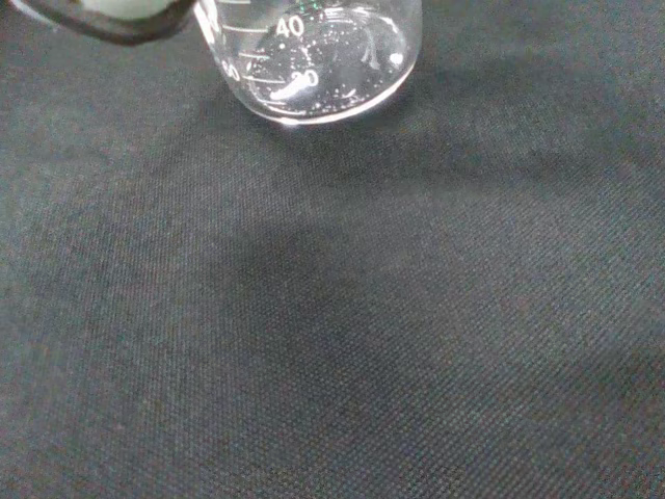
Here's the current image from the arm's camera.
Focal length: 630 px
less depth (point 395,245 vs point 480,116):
point 395,245
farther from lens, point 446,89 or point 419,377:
point 446,89
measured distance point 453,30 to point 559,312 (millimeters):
91
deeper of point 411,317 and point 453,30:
point 453,30
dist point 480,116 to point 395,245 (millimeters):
43
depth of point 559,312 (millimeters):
105
